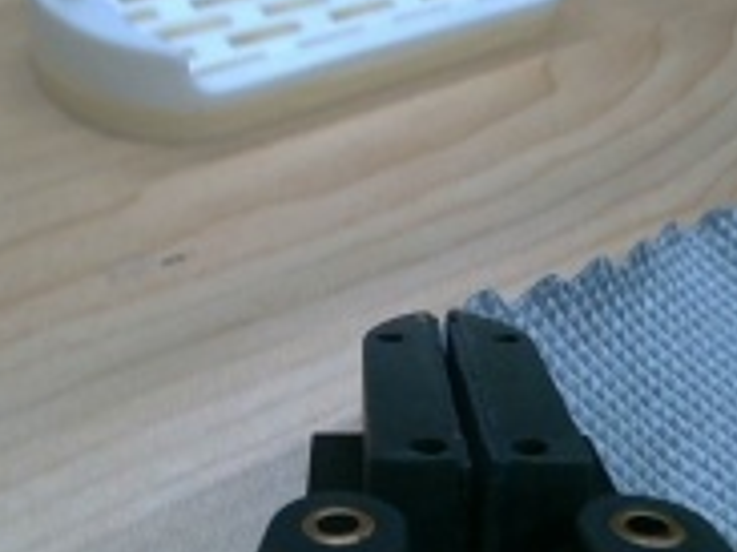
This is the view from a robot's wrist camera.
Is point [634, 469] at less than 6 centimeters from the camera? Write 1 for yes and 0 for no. 0
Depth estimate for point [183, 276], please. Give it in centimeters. 18.1 centimeters.
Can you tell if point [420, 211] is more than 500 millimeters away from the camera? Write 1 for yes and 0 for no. 0
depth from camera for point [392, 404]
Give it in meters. 0.087 meters.
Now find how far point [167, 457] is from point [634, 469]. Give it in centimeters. 8.1 centimeters.
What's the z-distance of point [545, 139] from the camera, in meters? 0.239 meters.
